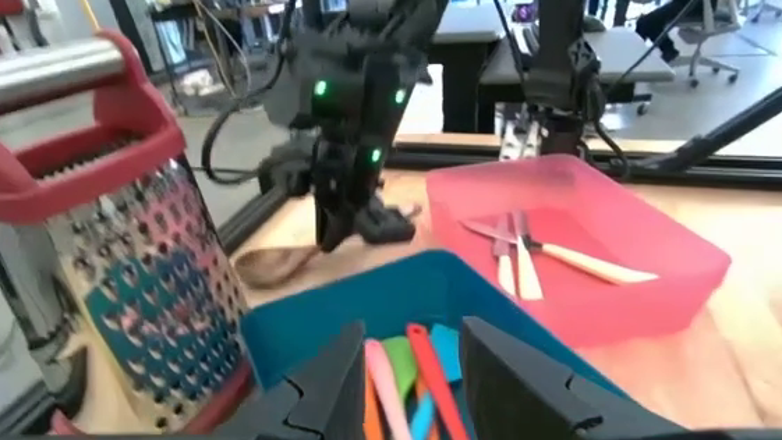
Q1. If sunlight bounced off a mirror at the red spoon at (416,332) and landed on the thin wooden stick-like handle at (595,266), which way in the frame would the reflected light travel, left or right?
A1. right

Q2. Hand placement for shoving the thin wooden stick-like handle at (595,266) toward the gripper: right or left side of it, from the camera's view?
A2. right

